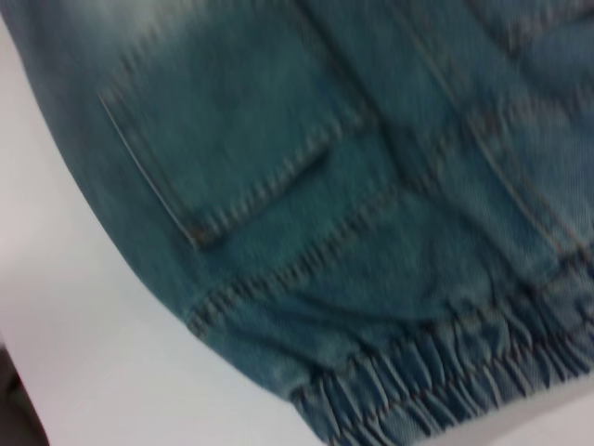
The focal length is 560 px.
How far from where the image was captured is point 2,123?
0.349m

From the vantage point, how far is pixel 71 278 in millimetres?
306

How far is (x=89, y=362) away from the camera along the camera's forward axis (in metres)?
0.290

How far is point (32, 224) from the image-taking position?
0.321 meters

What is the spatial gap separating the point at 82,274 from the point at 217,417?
10.8cm

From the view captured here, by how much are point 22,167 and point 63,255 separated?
0.064m

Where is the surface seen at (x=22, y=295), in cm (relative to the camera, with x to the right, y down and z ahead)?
(-15.3, 3.9, 31.0)

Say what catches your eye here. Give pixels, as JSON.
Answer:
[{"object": "waistband", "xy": [436, 380]}]

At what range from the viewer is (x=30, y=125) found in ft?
1.111

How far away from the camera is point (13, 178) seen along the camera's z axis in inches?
13.08

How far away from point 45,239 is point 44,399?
8.6 cm

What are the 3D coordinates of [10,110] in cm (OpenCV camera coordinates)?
(-18.0, -7.0, 35.0)

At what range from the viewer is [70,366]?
0.293 meters

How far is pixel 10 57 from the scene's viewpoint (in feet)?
1.171
